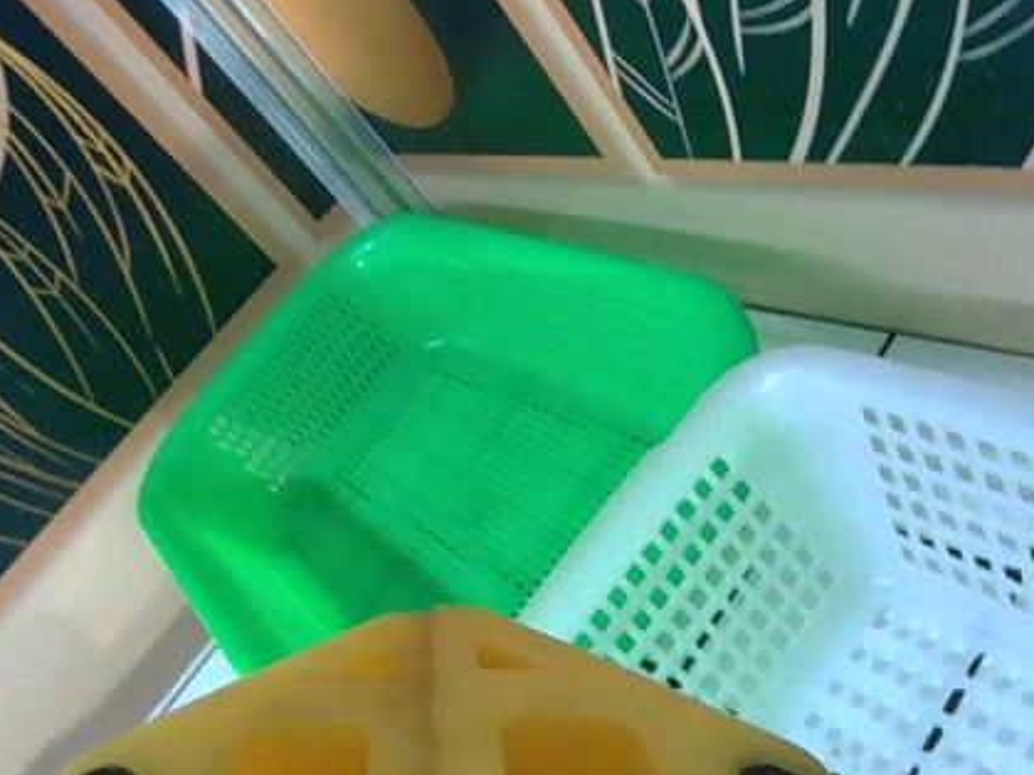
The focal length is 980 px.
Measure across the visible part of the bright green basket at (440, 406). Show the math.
True size: about 26.4 cm
Edge pixels: (225, 648), (586, 252)
Size in pixels = sqrt((586 - 225)^2 + (648 - 252)^2) = 536 px
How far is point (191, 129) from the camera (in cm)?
66.4
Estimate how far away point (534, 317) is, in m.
0.577
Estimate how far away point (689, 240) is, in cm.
53.2
